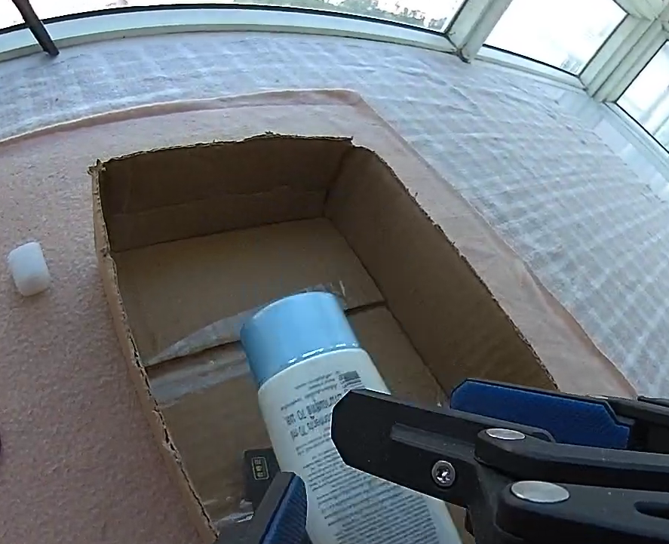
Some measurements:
As the crow flies, the open cardboard box @ <222, 200> to the small white block @ <25, 268> is 12.0 cm.
Looking through the camera, the small white block @ <25, 268> is about 21.1 cm away.
Of the point at <360, 67> and the open cardboard box @ <222, 200>, the one farther from the camera is the point at <360, 67>.
The segment joining the point at <231, 44> and the point at <534, 366> has a length of 48.7 cm.
Looking through the camera, the point at <109, 533> is about 15.4 cm away.
